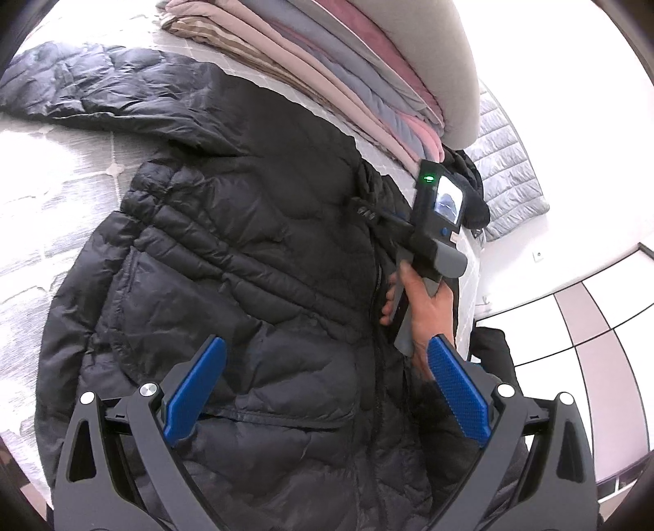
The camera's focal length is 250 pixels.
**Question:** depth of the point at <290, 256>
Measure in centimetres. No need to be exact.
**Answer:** roughly 23 cm

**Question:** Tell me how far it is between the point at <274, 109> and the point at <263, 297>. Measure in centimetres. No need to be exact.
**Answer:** roughly 26 cm

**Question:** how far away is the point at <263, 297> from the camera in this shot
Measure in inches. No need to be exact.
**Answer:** roughly 8 in

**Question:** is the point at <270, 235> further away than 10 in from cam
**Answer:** no

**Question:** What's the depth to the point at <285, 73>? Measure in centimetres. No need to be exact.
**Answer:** roughly 37 cm

